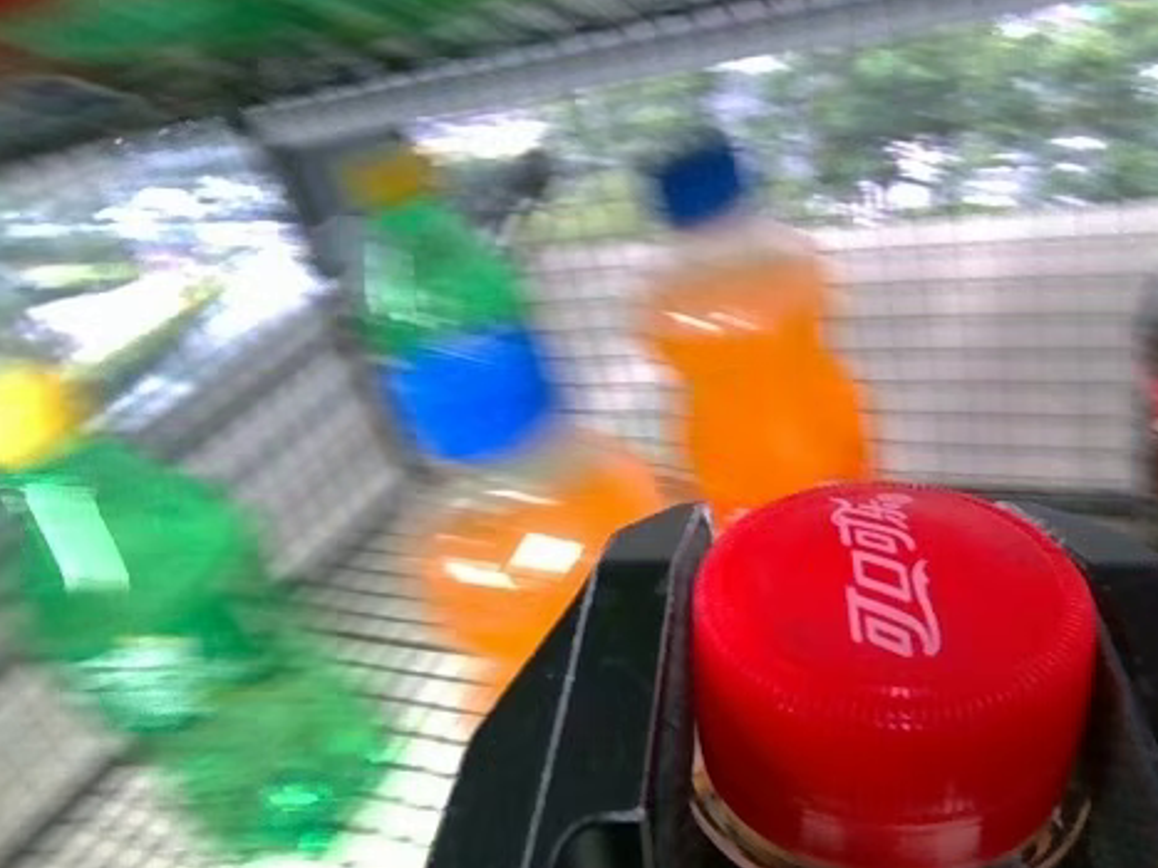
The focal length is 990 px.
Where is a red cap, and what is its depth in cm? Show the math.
Position in the image: (896, 668)
Edges: (698, 683), (1092, 683)
Size in the image = 1092 − 698 = 394 px
Physical size ≈ 2.7 cm
Depth = focal length × physical size / size in the image = 990 × 2.7 / 394 = 6.8 cm
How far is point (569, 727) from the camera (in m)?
0.064
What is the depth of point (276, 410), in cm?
51.3
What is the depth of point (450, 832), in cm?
6.0
